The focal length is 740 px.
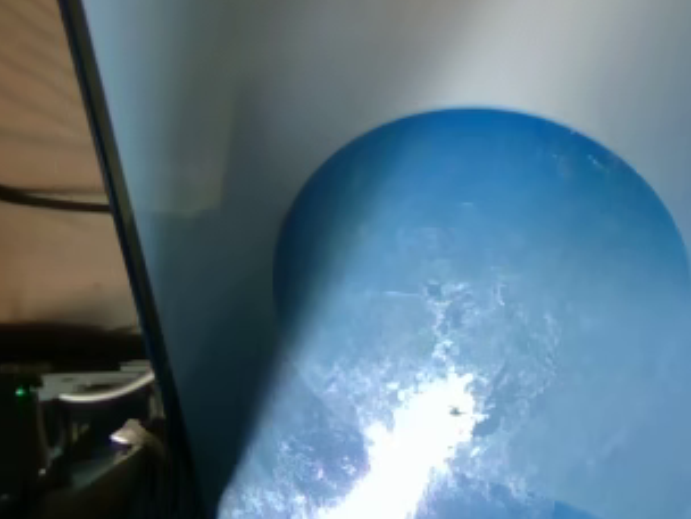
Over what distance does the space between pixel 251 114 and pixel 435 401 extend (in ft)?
0.12

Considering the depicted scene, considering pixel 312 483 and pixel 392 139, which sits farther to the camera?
pixel 312 483

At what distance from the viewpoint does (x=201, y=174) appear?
3.04 inches

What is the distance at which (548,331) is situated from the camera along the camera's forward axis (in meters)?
0.07

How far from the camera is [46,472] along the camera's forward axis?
1.676 ft

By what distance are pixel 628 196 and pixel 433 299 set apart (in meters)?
0.02

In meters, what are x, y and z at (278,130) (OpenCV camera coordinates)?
(-0.006, -0.012, 0.073)

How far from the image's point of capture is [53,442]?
0.52 metres

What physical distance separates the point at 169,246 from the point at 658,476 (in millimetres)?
59

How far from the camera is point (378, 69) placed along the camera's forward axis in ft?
0.22

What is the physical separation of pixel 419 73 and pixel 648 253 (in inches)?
1.11

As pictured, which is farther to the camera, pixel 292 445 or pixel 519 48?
pixel 292 445

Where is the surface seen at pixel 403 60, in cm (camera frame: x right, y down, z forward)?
(0.5, -1.8, 6.6)

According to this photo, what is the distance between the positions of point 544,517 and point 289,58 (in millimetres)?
59

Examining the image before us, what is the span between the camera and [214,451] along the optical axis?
0.09m

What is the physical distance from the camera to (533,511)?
86 mm

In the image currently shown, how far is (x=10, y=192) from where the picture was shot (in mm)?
324

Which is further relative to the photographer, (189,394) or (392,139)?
(189,394)

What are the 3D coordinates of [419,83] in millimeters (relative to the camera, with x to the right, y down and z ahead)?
(7, -16, 67)

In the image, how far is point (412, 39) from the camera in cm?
6.5

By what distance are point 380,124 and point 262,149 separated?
0.48 inches
